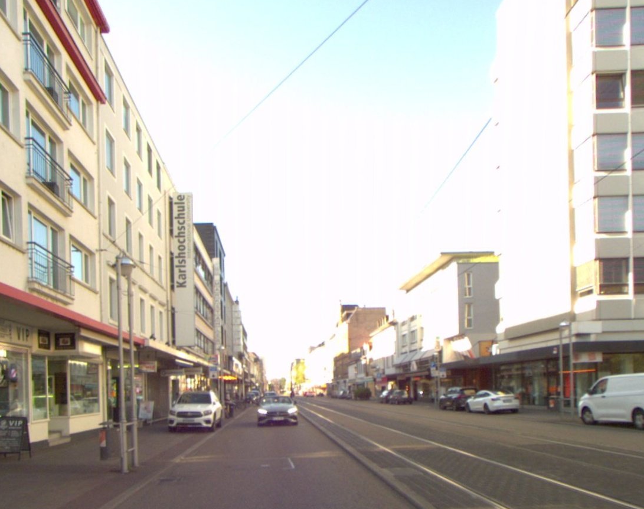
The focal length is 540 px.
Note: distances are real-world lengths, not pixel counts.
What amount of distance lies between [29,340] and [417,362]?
54.8 metres

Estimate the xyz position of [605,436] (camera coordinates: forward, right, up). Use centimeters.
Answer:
(1749, 921, -594)

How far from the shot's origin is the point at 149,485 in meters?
8.90

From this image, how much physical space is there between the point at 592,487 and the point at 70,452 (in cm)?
1275

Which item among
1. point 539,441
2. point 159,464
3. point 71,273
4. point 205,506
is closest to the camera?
point 205,506

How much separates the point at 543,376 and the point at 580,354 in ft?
25.5

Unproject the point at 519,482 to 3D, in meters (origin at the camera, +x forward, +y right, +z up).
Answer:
(8.56, 3.25, -3.73)

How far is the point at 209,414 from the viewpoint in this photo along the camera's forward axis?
1974cm

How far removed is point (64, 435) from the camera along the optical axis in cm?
1563

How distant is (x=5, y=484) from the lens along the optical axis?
8791 mm

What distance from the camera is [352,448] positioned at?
44.7 ft

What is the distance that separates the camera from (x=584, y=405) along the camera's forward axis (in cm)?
2163

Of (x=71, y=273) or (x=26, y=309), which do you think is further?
(x=71, y=273)

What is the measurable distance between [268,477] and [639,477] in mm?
6401

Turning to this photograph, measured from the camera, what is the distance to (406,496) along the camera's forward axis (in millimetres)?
7477

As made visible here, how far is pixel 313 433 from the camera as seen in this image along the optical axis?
19.4m

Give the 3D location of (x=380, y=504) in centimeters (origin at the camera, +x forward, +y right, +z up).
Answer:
(722, 84, -355)

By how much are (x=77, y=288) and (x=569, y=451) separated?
15463 mm

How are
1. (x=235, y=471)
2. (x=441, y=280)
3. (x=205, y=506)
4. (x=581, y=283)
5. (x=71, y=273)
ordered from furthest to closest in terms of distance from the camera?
(x=441, y=280) > (x=581, y=283) > (x=71, y=273) > (x=235, y=471) > (x=205, y=506)

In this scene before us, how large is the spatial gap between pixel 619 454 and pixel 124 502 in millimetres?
10963

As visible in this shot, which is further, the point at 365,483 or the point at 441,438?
the point at 441,438

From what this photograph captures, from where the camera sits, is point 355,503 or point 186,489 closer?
point 355,503

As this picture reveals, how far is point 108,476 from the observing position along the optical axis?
32.5 ft
